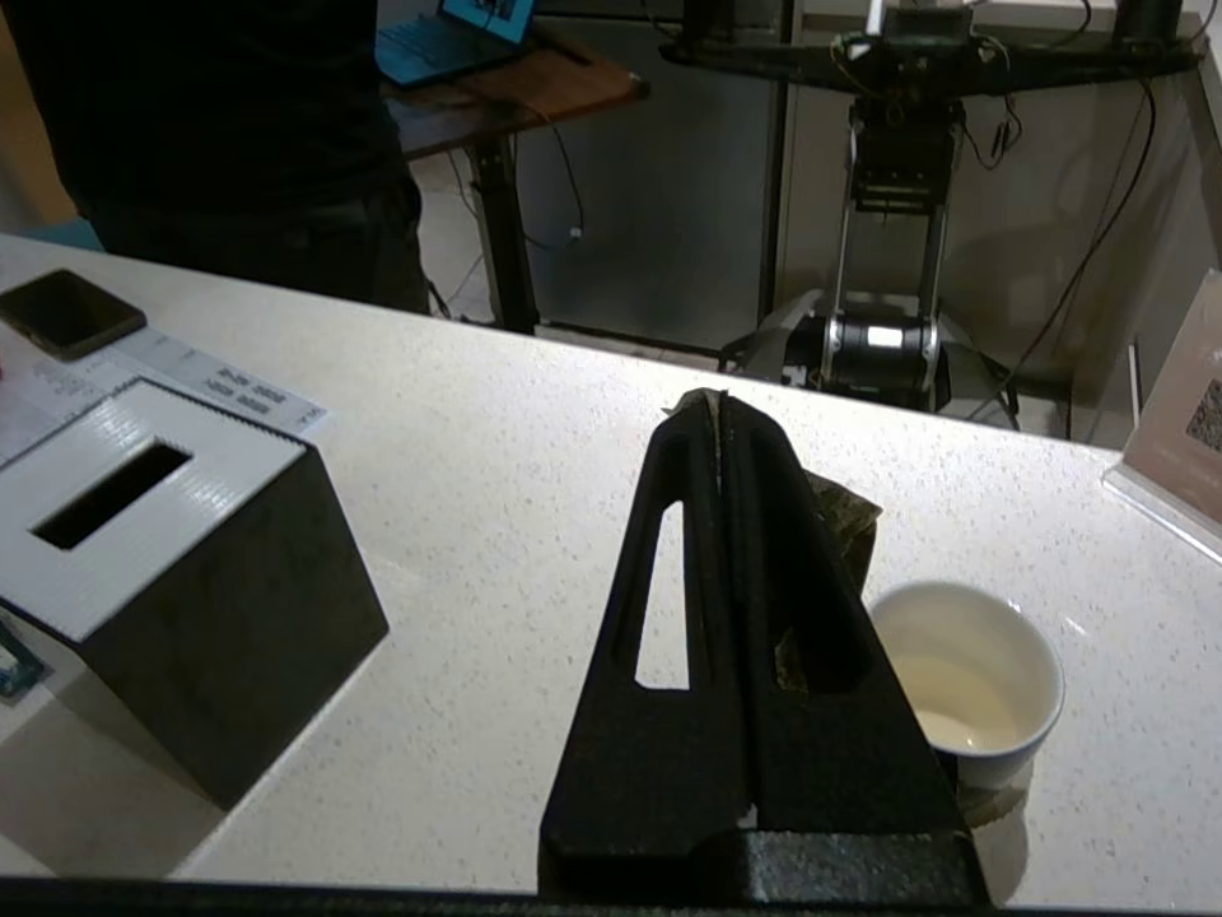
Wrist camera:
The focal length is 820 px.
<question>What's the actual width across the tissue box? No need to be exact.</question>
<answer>5 in</answer>
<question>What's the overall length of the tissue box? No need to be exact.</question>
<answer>8 in</answer>
